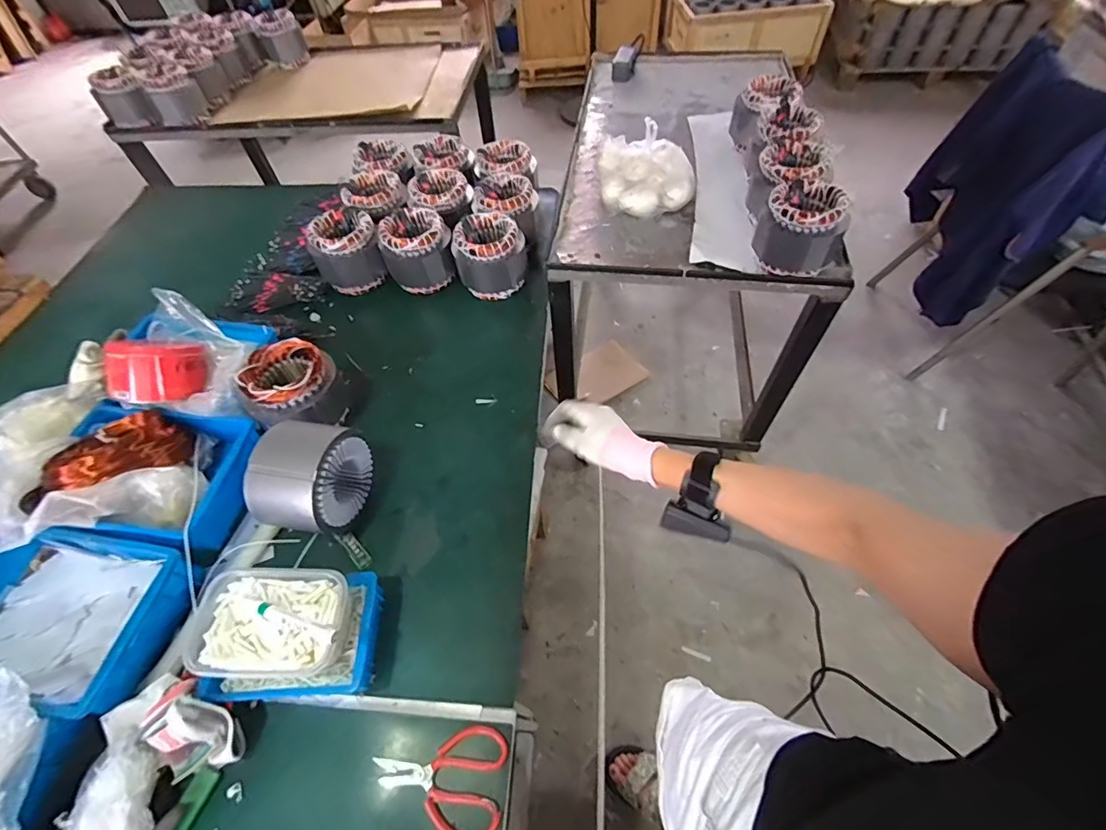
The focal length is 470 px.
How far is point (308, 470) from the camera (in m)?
0.64
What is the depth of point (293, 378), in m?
0.74
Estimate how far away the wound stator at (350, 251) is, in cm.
101.8
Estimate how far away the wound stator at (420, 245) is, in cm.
101.1
